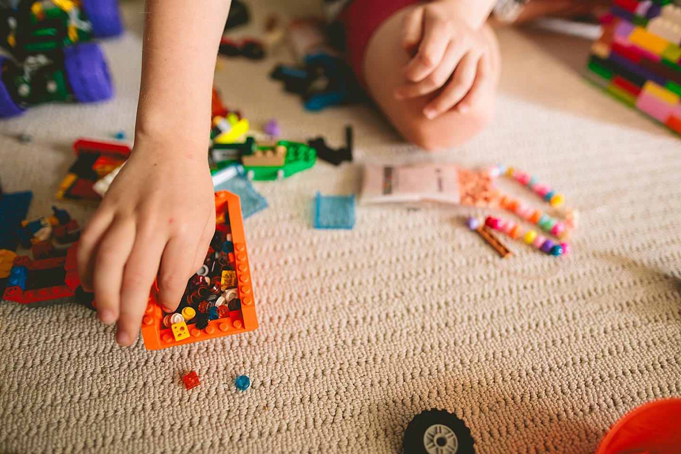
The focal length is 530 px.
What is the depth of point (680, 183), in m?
0.414
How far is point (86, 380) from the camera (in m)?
0.305
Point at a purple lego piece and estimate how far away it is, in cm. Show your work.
Pixel: (637, 69)
Edge pixels: (610, 56), (666, 83)
Apparent span = √((666 − 610)² + (83 − 56)²) = 62 px
True span ≈ 5.3 cm
Distance = focal length × true span / apparent span = 530 × 5.3 / 62 = 45.3 cm
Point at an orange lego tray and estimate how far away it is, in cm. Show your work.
Pixel: (244, 290)
Edge pixels: (174, 345), (240, 201)
Apparent span = √((240 − 174)² + (345 − 201)²) = 158 px
True span ≈ 8.9 cm
Distance = focal length × true span / apparent span = 530 × 8.9 / 158 = 29.9 cm
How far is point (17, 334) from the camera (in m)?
0.319
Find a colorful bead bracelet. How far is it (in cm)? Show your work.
Pixel: (523, 234)
Edge pixels: (468, 218), (569, 252)
Apparent span = √((569 − 468)² + (252 − 218)²) = 107 px
True span ≈ 7.5 cm
Distance = focal length × true span / apparent span = 530 × 7.5 / 107 = 37.1 cm
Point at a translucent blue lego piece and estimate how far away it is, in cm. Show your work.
Pixel: (240, 188)
Edge pixels: (221, 169), (260, 210)
Apparent span = √((260 − 221)² + (210 − 169)²) = 57 px
True span ≈ 4.2 cm
Distance = focal length × true span / apparent span = 530 × 4.2 / 57 = 39.1 cm
